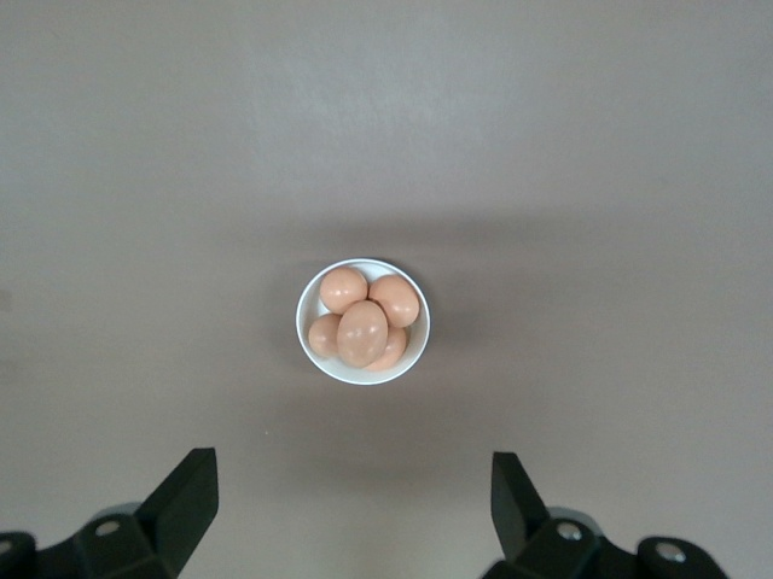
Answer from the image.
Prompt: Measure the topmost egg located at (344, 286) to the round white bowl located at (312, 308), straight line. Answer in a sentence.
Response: It comes to 46 mm.

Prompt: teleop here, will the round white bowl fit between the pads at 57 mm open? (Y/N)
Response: N

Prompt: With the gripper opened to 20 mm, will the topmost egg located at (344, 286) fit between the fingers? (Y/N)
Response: N

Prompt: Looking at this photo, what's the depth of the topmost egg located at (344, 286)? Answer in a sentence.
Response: I'd estimate 404 mm.

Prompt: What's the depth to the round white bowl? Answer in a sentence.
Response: It's roughly 431 mm from the lens.

